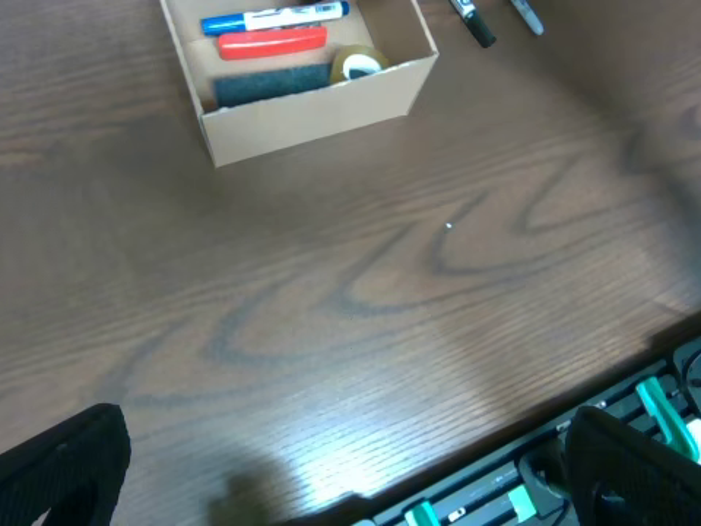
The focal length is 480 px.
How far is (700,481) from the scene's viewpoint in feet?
0.213

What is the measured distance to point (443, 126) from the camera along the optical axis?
47.0 cm

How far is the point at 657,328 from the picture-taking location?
46.3 centimetres

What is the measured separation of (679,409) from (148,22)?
612mm

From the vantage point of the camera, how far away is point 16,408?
1.208 feet

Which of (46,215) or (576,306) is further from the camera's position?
(576,306)

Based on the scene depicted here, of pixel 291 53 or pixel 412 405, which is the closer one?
pixel 412 405

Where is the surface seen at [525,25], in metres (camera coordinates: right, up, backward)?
(0.186, 0.254, -0.508)

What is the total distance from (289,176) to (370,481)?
0.276 metres

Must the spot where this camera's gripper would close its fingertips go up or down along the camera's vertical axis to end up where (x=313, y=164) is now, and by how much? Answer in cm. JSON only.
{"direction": "up", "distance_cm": 12.6}

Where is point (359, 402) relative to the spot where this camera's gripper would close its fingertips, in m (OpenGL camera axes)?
(0.011, -0.086, -0.312)

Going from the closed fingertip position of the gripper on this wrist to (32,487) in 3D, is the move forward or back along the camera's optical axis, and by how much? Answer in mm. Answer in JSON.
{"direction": "back", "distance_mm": 28}

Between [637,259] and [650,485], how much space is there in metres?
0.472

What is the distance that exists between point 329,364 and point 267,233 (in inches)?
5.05

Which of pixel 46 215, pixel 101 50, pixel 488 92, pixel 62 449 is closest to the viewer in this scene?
pixel 62 449

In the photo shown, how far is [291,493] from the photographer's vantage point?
385 mm

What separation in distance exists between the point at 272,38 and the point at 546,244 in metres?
0.325

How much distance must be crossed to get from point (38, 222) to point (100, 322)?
102mm

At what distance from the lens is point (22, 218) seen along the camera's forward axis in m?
0.396

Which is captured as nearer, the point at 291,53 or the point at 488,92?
the point at 291,53

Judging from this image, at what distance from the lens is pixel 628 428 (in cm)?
8.2

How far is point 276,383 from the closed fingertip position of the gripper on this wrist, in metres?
0.319

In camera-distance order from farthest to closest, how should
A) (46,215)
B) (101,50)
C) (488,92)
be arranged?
(488,92) > (101,50) > (46,215)

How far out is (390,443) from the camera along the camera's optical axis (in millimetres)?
404

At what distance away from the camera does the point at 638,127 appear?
0.504 m

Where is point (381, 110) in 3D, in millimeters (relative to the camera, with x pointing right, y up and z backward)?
(28, 140, -436)

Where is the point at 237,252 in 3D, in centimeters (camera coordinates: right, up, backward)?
(-10.0, 1.0, -41.7)
